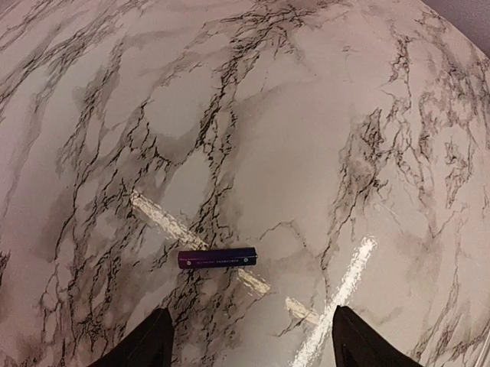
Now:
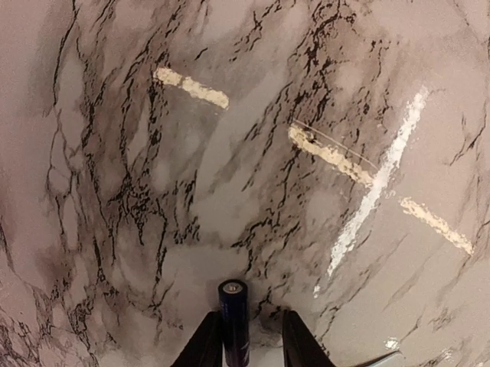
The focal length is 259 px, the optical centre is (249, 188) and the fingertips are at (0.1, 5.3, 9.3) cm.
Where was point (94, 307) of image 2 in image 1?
out of view
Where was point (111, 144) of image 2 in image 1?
[84, 295]
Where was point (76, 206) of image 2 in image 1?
[57, 319]
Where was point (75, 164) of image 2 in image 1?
[62, 296]
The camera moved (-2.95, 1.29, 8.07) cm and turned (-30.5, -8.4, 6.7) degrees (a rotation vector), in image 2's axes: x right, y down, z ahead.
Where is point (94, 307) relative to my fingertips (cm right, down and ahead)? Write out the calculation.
Match in image 1: out of view, so can't triangulate
Depth by eye ≈ 9.8 cm
Right of the camera ≈ -7.3 cm
Down from the camera ≈ 5.6 cm
Offset = (right, down, depth) - fingertips = (-7.3, 5.6, 9.8) - (0.1, 5.3, 9.3) = (-7.4, 0.3, 0.5) cm
Would closing now pinch that exact spot? no
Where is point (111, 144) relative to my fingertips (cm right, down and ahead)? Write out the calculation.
Match in image 1: (84, 295)
Lens distortion: too large to triangulate
Depth by eye ≈ 7.8 cm
Right of the camera ≈ -4.7 cm
Down from the camera ≈ -1.5 cm
Offset = (right, down, depth) - fingertips = (-4.7, -1.5, 7.8) - (0.1, 5.3, 9.3) = (-4.8, -6.8, -1.5) cm
Would closing now pinch that exact spot? no
